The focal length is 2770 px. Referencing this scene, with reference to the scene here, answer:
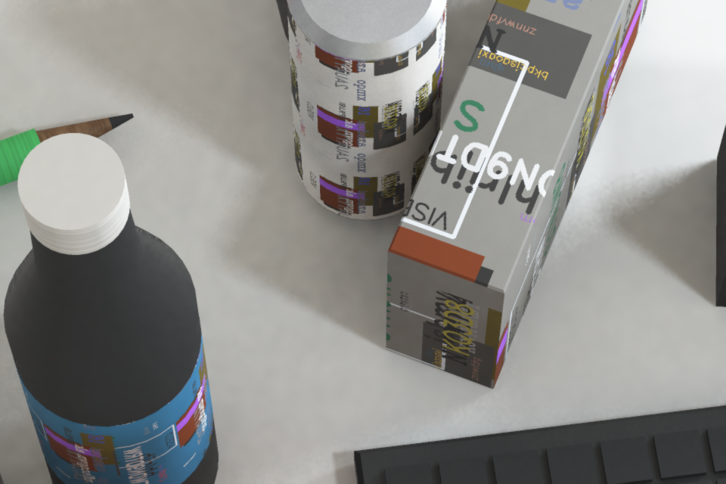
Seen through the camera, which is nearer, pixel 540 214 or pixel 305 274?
pixel 540 214

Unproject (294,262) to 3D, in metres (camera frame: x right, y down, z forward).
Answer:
(-0.025, 0.008, 1.017)

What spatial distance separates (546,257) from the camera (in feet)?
3.328

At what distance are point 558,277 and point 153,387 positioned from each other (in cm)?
21.4

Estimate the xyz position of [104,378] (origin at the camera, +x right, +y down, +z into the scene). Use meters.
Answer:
(-0.078, 0.041, 0.840)

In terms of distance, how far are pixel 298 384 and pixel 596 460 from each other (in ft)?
0.365

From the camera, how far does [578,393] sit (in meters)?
0.996

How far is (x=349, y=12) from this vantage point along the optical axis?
2.975ft

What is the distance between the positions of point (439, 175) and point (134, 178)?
5.83 inches

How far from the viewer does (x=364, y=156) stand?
3.183ft

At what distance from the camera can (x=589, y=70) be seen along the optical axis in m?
0.949

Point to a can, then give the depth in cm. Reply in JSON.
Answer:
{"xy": [365, 99], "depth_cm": 93.0}

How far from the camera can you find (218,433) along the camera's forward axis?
98.9 cm

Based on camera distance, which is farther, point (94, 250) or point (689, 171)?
point (689, 171)

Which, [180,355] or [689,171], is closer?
[180,355]

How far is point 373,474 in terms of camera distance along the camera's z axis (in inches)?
38.13

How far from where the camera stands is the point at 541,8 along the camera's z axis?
95.8cm

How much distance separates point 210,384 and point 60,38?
15.3 centimetres
